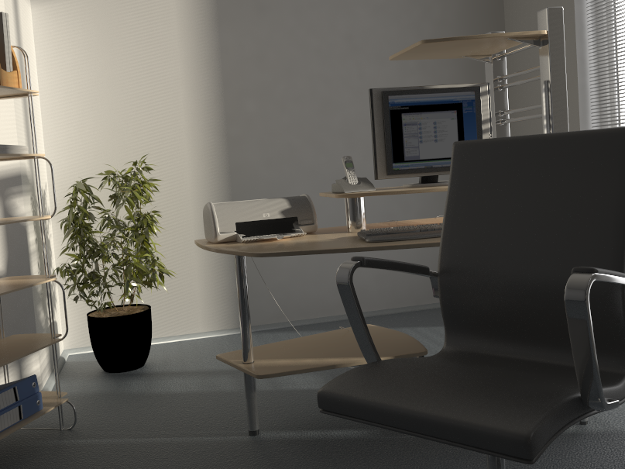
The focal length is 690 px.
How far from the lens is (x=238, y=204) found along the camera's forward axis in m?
2.75

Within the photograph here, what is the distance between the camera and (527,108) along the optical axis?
114 inches

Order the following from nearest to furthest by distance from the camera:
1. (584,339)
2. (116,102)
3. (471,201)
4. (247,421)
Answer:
(584,339), (471,201), (247,421), (116,102)

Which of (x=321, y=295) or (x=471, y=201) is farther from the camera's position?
(x=321, y=295)

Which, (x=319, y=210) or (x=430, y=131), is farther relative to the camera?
(x=319, y=210)

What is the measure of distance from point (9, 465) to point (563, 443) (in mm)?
1978

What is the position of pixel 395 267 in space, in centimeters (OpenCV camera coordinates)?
(20, 8, 167)

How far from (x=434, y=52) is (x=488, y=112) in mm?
344

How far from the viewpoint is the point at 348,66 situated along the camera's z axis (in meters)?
4.39

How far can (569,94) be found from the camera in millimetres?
3966

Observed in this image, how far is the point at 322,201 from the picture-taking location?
4.42 m

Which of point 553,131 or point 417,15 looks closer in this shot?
point 553,131

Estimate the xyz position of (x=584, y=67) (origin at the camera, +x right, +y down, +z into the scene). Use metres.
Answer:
(1.57, -0.96, 3.88)

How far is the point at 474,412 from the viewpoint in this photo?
4.09 ft

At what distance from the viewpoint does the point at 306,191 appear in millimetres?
4389

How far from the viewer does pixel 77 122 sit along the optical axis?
4057 millimetres

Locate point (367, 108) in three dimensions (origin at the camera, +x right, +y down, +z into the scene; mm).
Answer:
(359, -817, 4438)

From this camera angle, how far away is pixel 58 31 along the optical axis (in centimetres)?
399

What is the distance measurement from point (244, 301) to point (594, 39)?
2.66 meters

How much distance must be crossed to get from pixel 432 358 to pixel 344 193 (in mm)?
1154

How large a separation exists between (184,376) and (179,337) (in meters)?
0.78

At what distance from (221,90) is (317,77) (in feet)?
2.04

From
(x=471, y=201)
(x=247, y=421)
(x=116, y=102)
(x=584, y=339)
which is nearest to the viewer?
(x=584, y=339)
